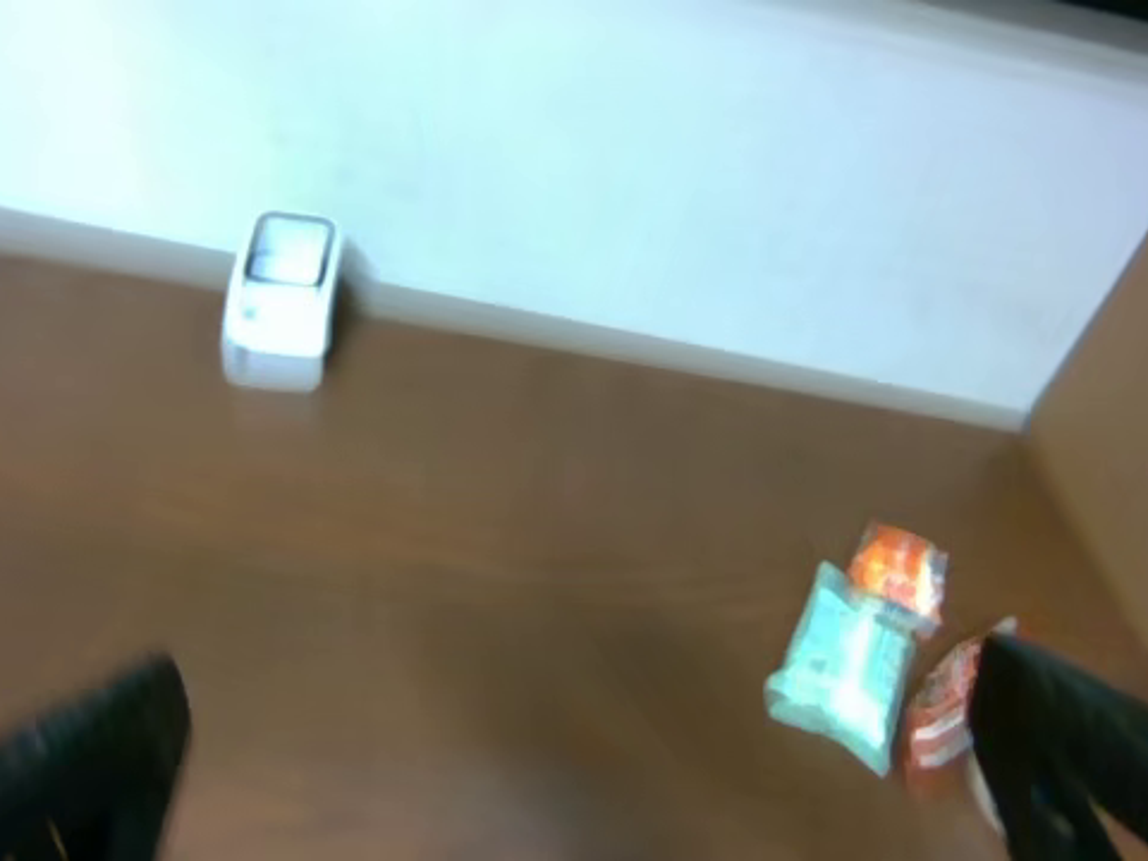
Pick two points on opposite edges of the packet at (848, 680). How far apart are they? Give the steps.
Real span ~ 10.8 cm
Edges: (823, 736), (883, 605)
Apparent span = sqrt((883 - 823)**2 + (736 - 605)**2) = 144 px
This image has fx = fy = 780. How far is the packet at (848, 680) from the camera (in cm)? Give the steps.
Depth = focal length * real span / apparent span = 780 * 10.8 / 144 = 58.5 cm
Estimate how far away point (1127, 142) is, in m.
0.665
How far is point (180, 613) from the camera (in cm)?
51.4
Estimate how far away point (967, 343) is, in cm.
80.8
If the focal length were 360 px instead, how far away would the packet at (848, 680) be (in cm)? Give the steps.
Depth = focal length * real span / apparent span = 360 * 10.8 / 144 = 27.0 cm
